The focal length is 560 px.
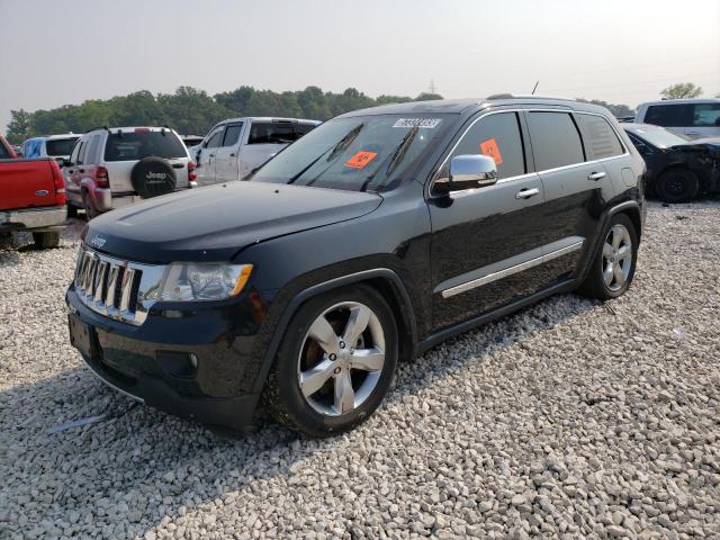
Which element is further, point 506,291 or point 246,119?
point 246,119

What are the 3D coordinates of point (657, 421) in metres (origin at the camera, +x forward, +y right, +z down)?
(3.01, 1.60, 0.82)

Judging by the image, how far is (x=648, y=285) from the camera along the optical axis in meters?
5.40

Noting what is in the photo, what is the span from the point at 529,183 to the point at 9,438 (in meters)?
3.50

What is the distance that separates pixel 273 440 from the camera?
2910mm

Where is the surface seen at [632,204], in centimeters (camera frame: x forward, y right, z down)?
(482, 236, -57)

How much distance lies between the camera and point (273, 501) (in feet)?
8.10

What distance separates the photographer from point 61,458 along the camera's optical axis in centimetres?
283

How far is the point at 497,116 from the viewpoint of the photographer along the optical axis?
3.73m

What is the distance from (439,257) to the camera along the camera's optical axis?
10.5ft

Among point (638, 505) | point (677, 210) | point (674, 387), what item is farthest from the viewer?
point (677, 210)

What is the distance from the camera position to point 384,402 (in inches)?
128

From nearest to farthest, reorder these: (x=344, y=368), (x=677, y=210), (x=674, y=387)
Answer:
1. (x=344, y=368)
2. (x=674, y=387)
3. (x=677, y=210)

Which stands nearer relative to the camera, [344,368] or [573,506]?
[573,506]

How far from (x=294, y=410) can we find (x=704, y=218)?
913 cm

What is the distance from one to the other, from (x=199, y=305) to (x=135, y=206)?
1200 mm

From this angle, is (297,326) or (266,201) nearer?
(297,326)

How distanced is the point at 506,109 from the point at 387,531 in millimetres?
2801

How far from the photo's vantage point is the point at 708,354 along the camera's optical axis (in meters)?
3.81

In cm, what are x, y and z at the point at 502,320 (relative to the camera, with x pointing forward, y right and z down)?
(448, 114, 40)

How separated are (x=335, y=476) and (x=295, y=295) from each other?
88cm

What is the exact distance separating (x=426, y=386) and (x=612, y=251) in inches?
94.6

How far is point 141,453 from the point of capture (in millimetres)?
2842
